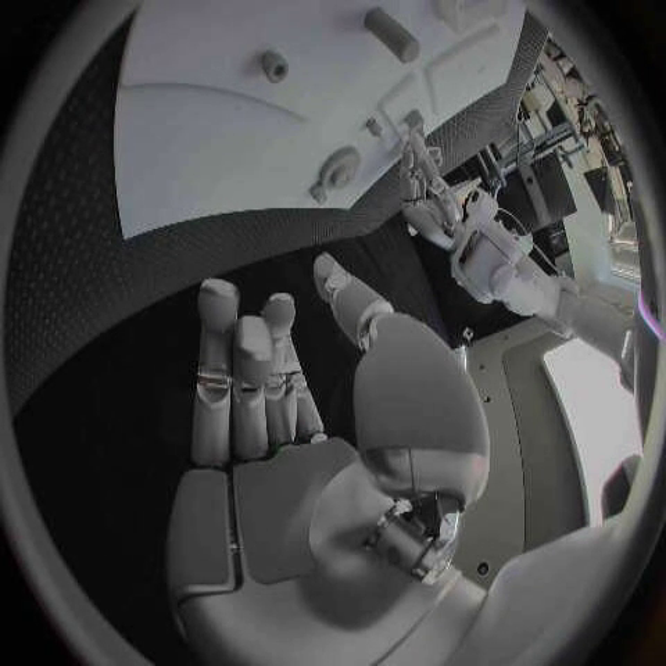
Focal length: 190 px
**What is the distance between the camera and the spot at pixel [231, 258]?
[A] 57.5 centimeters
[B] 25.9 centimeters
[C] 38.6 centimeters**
B

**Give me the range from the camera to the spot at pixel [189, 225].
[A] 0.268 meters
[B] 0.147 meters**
B

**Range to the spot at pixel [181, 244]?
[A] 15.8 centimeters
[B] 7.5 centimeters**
A

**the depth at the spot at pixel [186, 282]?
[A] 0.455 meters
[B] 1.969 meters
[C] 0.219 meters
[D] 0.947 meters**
C

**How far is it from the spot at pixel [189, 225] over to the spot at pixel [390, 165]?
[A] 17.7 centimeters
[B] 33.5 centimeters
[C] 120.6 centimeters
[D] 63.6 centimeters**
B

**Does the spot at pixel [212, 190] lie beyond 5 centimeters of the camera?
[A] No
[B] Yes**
B

